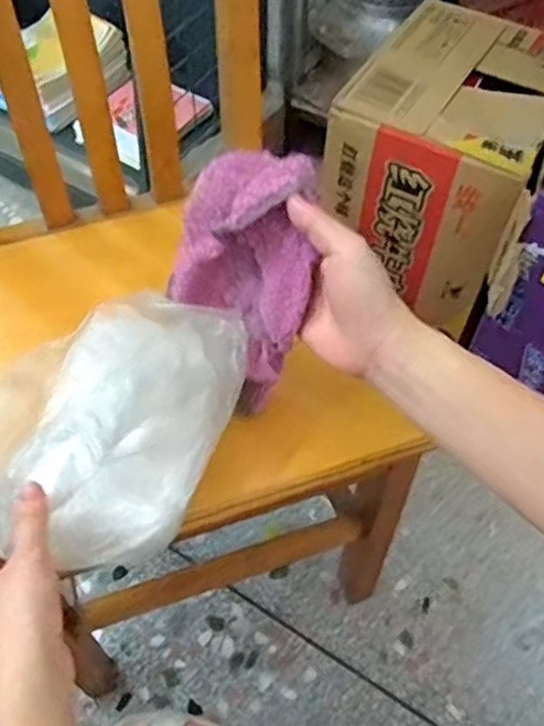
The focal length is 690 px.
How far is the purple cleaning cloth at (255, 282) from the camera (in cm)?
49.3
